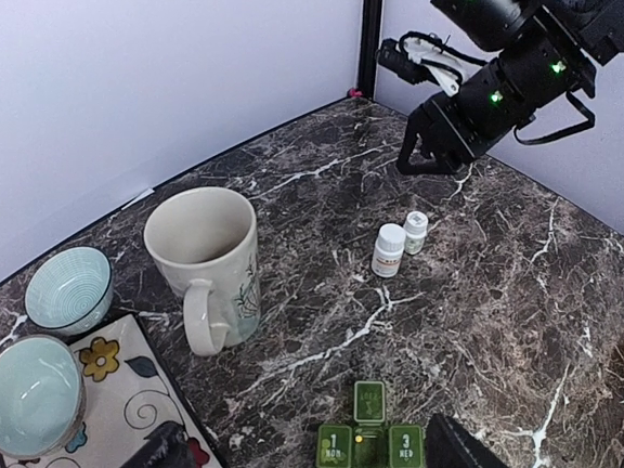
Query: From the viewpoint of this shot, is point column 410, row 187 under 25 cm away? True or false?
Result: False
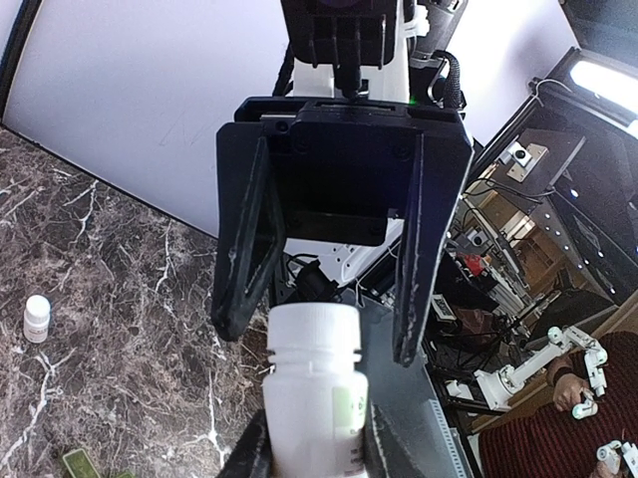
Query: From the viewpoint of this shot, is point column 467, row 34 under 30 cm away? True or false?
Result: False
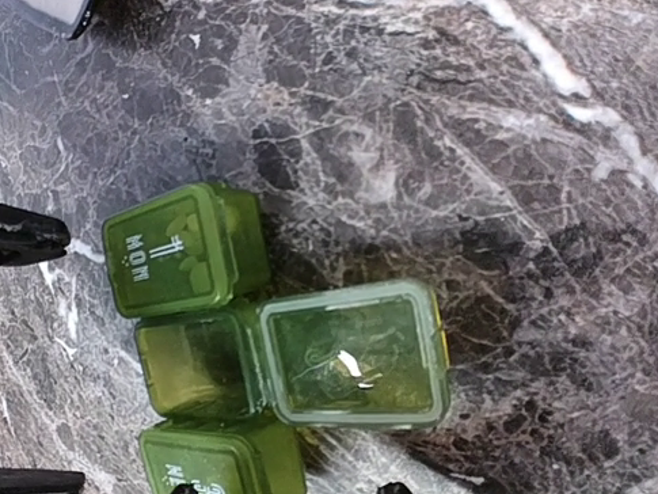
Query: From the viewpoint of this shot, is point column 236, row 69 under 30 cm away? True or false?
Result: True
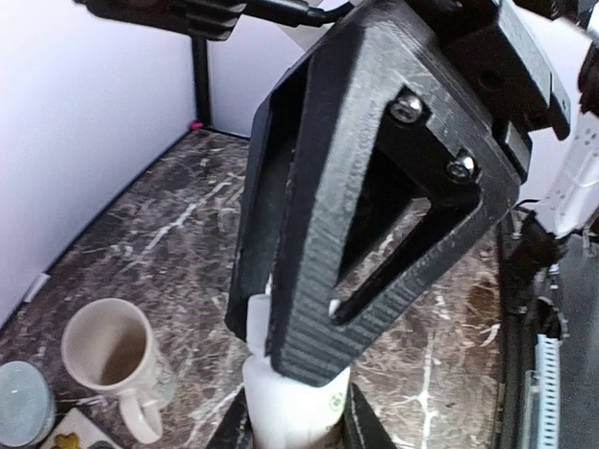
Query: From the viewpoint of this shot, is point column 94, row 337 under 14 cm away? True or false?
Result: False
